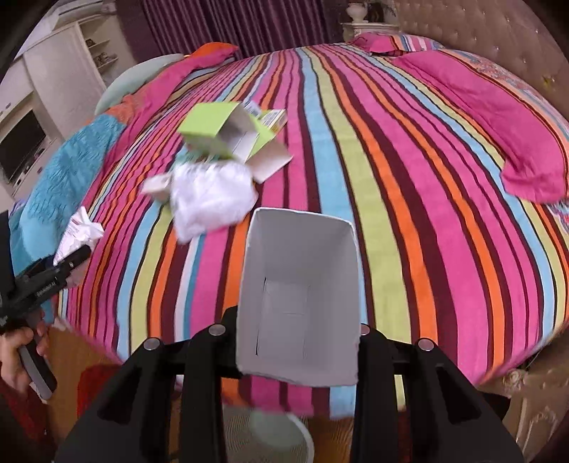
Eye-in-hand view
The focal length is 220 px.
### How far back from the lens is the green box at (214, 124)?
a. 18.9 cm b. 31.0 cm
a

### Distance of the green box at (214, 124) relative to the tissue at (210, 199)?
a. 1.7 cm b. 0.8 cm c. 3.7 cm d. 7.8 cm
d

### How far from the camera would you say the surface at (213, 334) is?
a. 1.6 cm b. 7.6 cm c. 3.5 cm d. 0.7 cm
b

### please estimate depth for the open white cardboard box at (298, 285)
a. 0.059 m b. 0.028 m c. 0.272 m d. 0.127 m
d

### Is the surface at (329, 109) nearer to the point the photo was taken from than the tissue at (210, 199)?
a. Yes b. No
b

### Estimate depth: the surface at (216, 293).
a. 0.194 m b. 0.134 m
a

